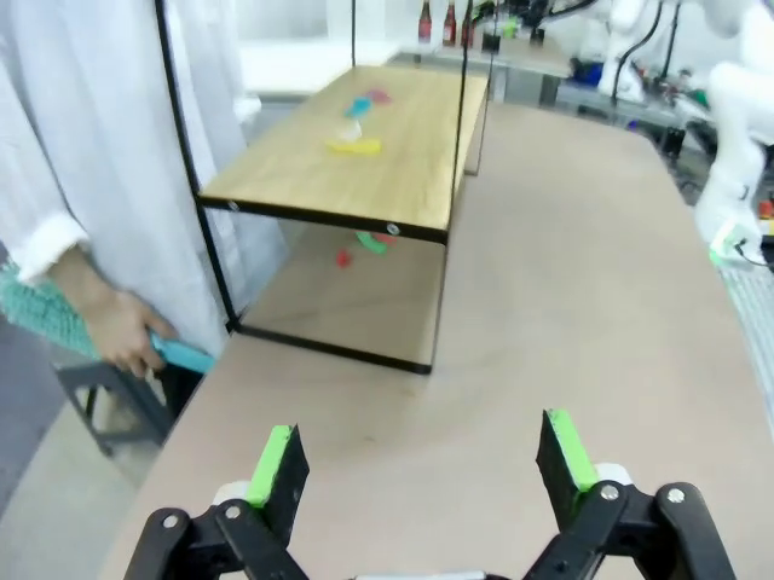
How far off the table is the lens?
~0.329 metres
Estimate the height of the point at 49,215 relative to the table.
~0.123 metres
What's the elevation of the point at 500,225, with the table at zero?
~0.000 metres
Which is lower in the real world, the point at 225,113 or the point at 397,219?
The point at 225,113
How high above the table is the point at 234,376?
~0.000 metres
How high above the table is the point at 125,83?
~0.229 metres
